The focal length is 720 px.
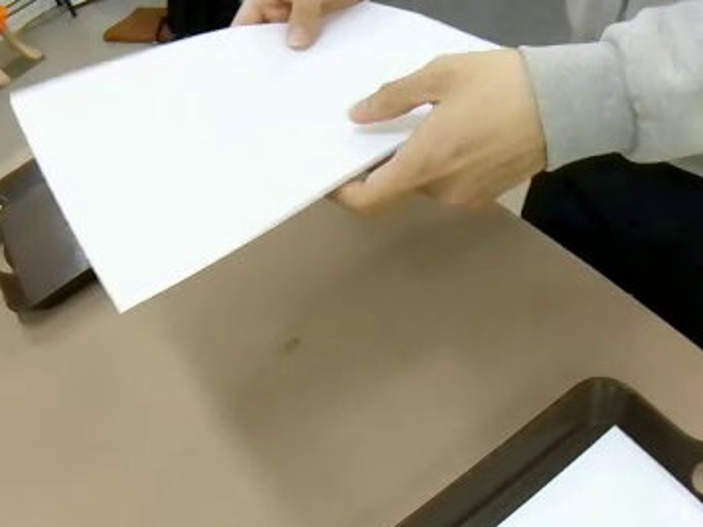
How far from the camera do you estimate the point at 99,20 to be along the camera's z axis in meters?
3.65

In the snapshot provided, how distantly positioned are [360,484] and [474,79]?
0.29 m

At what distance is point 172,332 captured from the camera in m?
0.65

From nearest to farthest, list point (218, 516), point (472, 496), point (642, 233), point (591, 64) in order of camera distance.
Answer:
point (591, 64)
point (472, 496)
point (218, 516)
point (642, 233)

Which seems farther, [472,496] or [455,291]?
[455,291]

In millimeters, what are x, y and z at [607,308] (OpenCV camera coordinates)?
(211, 33, 563)

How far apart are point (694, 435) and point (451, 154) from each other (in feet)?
0.90

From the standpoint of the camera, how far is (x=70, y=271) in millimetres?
740

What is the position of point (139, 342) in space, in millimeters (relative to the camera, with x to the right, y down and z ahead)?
(-200, 71, 649)

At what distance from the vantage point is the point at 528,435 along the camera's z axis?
1.548ft

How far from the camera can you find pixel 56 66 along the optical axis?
132.57 inches

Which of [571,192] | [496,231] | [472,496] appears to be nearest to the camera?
[472,496]

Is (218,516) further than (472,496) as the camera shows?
Yes

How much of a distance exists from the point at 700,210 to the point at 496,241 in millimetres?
215

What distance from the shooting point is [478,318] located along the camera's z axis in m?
0.58

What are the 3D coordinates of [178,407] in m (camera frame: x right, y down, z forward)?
(-0.147, 0.120, 0.586)

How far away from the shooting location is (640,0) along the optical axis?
1.769 ft

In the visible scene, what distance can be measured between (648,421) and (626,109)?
0.716 feet

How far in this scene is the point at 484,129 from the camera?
1.287 ft

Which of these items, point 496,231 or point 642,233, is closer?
point 496,231

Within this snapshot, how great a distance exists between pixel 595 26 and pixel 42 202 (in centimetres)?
67.2

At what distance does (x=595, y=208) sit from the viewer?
751 millimetres

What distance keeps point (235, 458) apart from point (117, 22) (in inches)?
139.30
